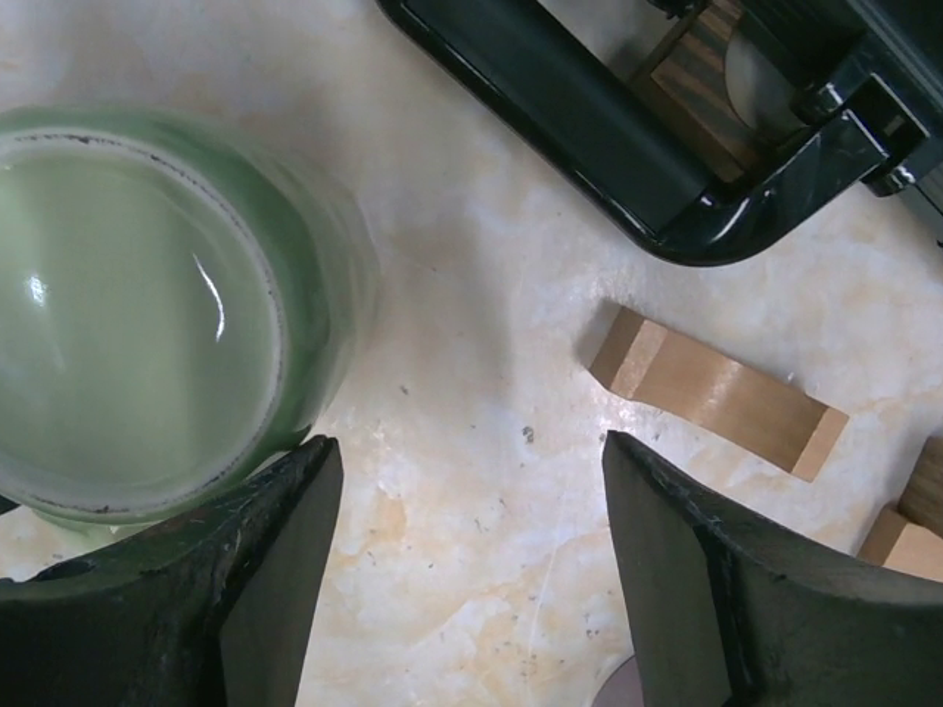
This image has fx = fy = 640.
To move the teal mug away from the middle of the image, do I slide it left or right? Answer: Left.
With image x growing to the right, if the target is the small wooden block at column 654, row 367 and the gripper is at the teal mug, is the error (target x minus gripper x) positive or negative? Answer: Positive.
With two side-by-side cameras at this spot, which would have the bigger pixel offset between views: the teal mug or the small wooden block at column 654, row 367? Answer: The teal mug.
During a right-to-left gripper sweep in the camera's view, is the small wooden block at column 654, row 367 reached before or after the gripper's present spot? Answer: Before.
